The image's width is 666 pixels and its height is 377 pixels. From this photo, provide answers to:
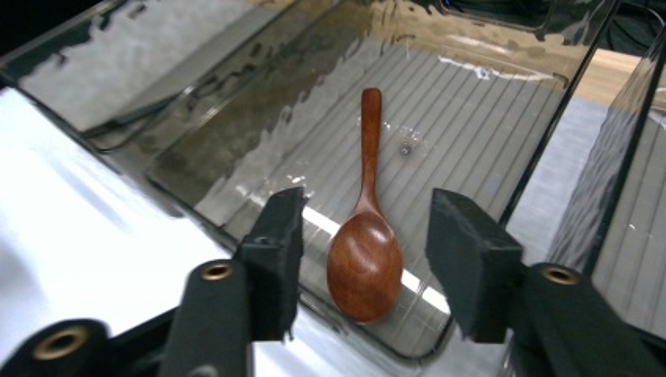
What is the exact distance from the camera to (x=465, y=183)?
22.2 centimetres

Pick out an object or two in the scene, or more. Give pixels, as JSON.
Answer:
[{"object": "clear bin", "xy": [237, 118]}]

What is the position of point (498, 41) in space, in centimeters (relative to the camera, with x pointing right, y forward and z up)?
(13.3, 27.2, 11.8)

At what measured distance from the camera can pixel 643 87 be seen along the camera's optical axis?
0.164m

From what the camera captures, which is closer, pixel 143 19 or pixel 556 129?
pixel 556 129

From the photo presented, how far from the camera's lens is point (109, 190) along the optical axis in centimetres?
26.5

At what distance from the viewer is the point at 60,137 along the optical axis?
309 mm

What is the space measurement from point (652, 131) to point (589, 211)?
140 millimetres

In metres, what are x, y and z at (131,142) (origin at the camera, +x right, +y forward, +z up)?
(-0.109, 0.183, 0.025)

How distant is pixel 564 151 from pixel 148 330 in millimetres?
254

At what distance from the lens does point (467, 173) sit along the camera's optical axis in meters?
0.226

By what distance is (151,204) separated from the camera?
250 millimetres

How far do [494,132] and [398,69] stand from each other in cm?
10.0

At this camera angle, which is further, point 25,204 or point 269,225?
point 25,204

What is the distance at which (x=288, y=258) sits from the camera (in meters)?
0.074

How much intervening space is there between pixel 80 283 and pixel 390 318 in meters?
0.201

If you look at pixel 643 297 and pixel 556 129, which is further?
pixel 556 129

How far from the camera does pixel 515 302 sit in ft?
0.231
